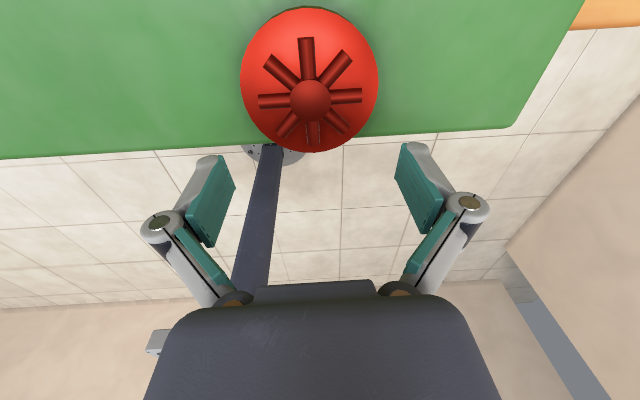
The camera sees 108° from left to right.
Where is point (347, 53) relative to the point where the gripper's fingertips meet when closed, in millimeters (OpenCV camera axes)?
(21, -71, 10)

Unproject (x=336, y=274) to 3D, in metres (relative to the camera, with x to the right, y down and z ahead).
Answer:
(0.160, 0.723, 2.271)

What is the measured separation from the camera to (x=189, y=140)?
0.199 meters

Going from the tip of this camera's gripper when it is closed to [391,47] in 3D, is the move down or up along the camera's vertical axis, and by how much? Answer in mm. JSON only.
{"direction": "up", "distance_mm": 83}

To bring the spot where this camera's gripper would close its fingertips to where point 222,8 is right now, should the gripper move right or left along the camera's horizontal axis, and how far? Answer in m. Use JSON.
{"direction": "left", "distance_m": 0.054}

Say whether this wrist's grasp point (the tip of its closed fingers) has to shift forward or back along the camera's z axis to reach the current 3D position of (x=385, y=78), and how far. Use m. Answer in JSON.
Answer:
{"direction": "forward", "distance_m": 0.036}

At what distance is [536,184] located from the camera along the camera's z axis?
59.99 inches

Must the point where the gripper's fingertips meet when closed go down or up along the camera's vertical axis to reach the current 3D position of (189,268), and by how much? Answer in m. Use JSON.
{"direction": "down", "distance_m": 0.044}

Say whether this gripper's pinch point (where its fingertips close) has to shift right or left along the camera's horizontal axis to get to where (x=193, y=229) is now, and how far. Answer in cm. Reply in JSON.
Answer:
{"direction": "left", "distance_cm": 5.4}

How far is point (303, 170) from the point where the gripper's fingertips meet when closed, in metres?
1.243

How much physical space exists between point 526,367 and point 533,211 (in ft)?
4.369

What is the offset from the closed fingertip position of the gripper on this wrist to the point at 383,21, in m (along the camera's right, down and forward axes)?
(0.044, -0.093, 0.012)

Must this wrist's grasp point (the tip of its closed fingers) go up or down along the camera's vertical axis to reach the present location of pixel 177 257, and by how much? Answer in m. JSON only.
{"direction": "down", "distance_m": 0.041}

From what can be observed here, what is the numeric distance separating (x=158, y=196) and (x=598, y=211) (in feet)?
8.477

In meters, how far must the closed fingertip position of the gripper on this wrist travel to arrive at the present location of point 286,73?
0.063

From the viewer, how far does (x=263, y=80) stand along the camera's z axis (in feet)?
0.504

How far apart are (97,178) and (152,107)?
64.50 inches

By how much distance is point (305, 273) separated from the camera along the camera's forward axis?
7.321 ft

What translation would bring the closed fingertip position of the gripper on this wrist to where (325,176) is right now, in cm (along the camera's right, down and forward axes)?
(3.7, -12.1, 126.8)

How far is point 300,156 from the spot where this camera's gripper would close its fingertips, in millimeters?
1130
